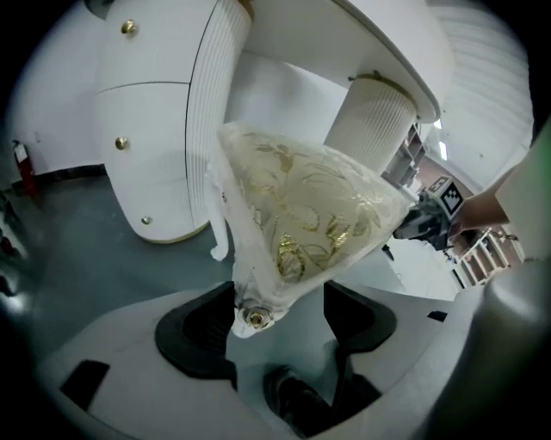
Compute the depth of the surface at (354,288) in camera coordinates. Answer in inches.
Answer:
2.6 inches.
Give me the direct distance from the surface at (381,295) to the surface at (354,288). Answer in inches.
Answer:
0.7 inches.
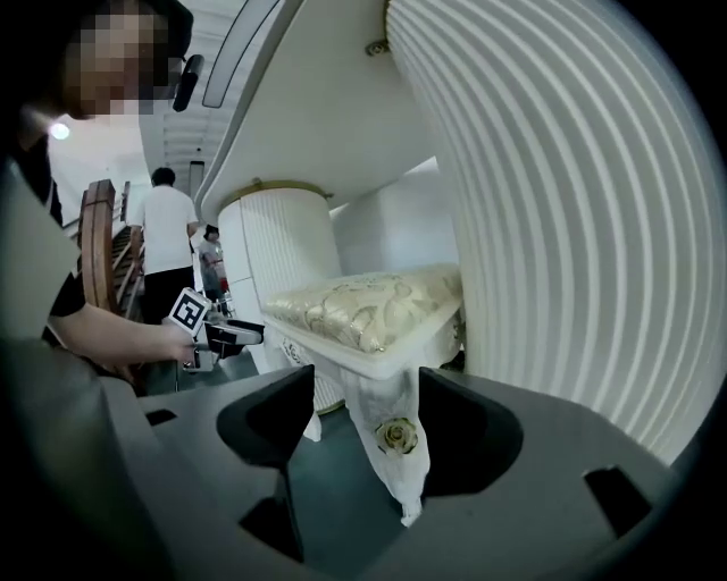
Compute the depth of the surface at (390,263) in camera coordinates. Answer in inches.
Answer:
26.8 inches.
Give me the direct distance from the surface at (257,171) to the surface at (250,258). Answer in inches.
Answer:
8.9 inches.
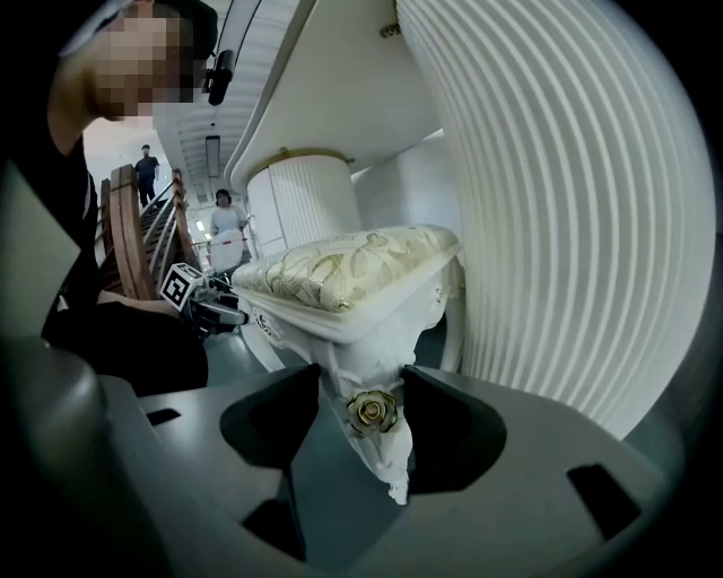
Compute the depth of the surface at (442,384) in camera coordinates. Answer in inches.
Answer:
2.5 inches.
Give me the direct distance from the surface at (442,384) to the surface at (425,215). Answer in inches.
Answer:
21.3 inches.
